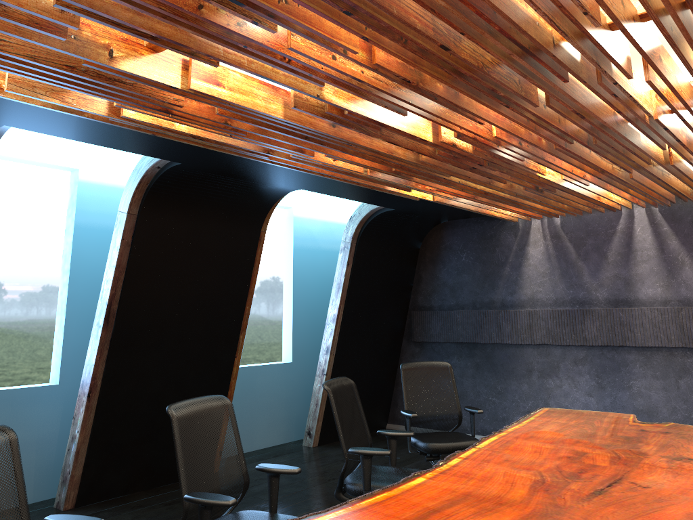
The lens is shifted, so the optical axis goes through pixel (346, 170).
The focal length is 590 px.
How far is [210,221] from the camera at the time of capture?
6.23 metres

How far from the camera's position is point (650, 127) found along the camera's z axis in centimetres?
401

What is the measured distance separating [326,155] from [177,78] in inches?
65.4

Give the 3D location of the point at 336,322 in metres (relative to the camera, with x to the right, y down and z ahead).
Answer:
(-0.13, 2.03, 7.96)

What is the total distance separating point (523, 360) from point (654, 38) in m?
5.83

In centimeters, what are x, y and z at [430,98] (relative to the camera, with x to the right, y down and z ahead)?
(49, -42, 344)

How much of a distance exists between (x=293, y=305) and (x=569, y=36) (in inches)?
265

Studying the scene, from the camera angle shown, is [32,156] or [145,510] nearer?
[145,510]

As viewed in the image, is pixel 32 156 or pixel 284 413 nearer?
pixel 32 156

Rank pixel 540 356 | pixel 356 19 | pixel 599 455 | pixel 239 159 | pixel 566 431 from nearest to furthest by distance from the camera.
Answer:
pixel 356 19 → pixel 599 455 → pixel 566 431 → pixel 239 159 → pixel 540 356

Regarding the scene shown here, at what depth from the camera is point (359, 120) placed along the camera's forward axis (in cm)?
390

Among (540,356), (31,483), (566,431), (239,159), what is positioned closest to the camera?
(566,431)

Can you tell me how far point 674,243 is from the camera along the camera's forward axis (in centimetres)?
700

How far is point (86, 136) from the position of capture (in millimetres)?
4485

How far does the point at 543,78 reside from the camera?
10.4 ft

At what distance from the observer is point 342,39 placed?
8.96 ft

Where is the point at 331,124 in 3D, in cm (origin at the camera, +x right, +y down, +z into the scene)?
(-11, -32, 412)

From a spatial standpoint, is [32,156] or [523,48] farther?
[32,156]

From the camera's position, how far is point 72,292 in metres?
6.22

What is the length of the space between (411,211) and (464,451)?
4.28 metres

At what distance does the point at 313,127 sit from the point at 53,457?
448 cm

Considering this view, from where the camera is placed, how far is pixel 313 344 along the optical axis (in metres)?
8.83

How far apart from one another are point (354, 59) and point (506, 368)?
21.1ft
